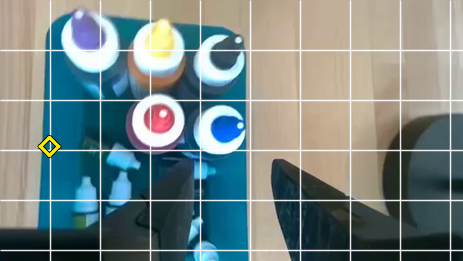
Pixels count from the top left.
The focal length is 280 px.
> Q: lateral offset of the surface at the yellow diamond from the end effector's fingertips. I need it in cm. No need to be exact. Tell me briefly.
Roughly 14 cm left for the surface at the yellow diamond.
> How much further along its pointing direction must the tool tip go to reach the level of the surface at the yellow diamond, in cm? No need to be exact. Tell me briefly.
10 cm along the approach axis.
